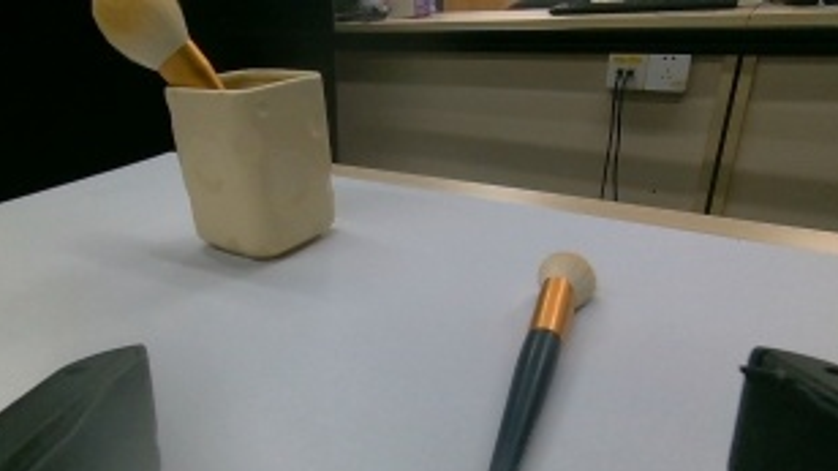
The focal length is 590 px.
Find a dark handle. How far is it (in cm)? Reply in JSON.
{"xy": [542, 344], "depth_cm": 25.9}
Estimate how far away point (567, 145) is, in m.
1.471
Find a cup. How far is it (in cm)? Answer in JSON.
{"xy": [251, 129], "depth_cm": 34.8}
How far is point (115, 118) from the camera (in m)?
0.890
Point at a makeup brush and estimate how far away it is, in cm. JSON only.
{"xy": [134, 34], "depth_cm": 34.1}
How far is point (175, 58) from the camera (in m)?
0.358
